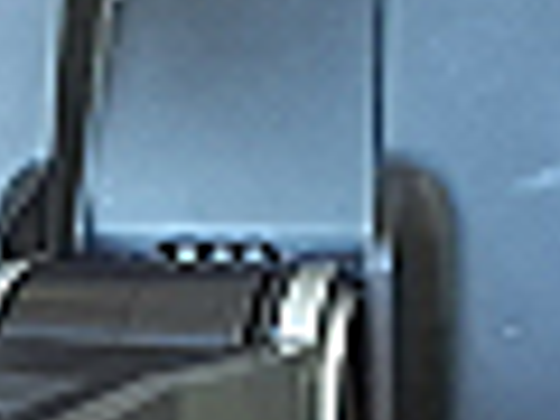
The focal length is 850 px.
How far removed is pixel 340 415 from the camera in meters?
0.340

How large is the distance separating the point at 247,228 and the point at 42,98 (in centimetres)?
15.1

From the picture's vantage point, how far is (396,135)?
42.2 centimetres

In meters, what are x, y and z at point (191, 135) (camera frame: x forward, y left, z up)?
(0.482, 0.051, 0.043)

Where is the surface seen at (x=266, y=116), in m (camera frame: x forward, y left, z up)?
(0.468, 0.008, 0.052)

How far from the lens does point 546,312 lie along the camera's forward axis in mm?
386

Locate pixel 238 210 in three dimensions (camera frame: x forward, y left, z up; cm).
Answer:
(45.8, 2.3, 0.0)

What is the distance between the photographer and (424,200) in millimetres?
405

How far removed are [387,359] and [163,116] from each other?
206 mm

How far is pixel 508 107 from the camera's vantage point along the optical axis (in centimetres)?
40.9

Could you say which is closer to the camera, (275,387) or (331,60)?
(275,387)

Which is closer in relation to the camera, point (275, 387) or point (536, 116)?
point (275, 387)

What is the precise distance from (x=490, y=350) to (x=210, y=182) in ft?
0.579

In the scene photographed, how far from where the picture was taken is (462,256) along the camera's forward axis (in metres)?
0.397

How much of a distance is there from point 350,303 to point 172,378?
115mm

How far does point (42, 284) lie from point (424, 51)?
0.723 feet

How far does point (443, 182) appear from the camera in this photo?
0.408 m

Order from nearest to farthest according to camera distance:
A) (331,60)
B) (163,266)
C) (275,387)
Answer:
1. (275,387)
2. (163,266)
3. (331,60)

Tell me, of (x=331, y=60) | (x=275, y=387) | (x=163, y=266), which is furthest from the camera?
(x=331, y=60)

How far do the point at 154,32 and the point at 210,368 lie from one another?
11.19 inches

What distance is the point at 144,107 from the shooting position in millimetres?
496

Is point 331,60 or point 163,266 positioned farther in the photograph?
point 331,60

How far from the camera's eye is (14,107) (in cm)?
50.0
